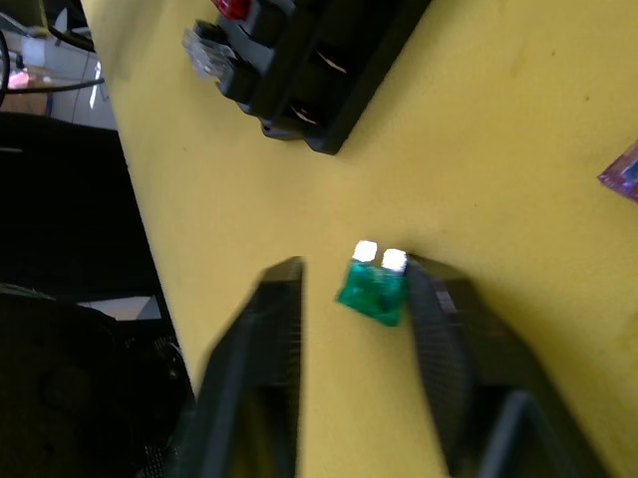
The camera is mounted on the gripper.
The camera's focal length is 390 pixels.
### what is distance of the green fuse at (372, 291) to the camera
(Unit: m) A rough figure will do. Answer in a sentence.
The green fuse at (372, 291) is at a depth of 0.10 metres.

